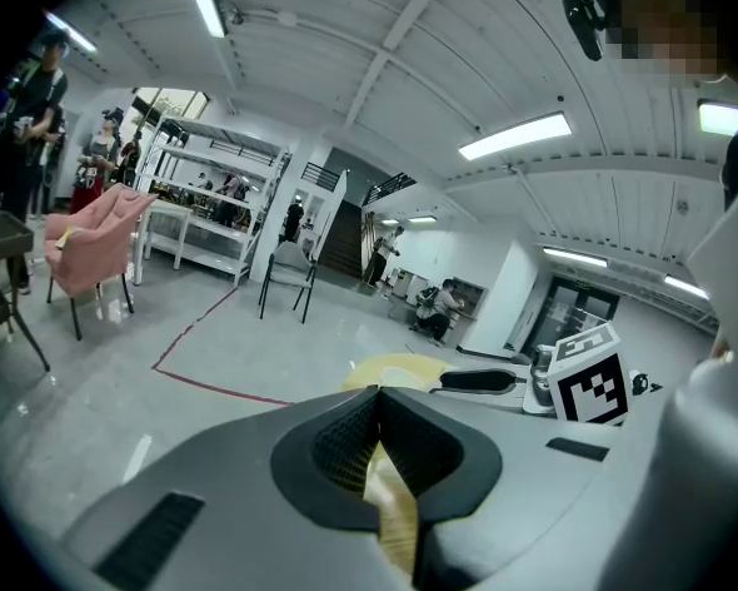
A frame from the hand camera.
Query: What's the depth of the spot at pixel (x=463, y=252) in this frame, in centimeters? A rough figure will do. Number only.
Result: 401
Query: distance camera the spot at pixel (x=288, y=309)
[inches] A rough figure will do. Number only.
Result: 91
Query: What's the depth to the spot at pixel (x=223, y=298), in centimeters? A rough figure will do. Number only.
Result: 182
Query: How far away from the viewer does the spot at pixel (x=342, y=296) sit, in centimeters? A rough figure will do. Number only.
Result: 357
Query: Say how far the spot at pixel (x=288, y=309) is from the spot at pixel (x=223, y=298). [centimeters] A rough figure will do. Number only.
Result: 78
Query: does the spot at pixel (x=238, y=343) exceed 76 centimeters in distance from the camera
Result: yes
